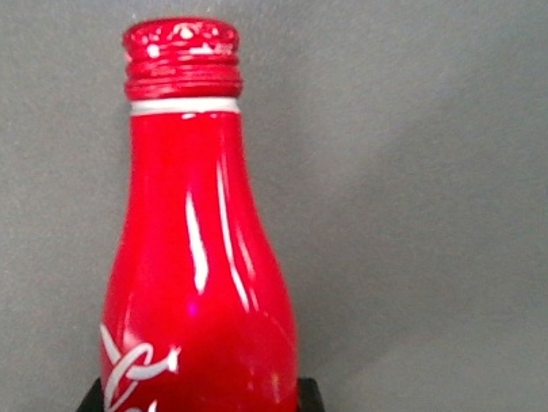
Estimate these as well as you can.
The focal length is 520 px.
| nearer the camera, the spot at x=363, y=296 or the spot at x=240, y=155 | The spot at x=240, y=155 |
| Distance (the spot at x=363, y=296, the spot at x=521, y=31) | 9.5 centimetres |
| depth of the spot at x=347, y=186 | 16.5 centimetres |
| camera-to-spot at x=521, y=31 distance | 16.8 centimetres |
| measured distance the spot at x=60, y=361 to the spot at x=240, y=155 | 9.2 centimetres |
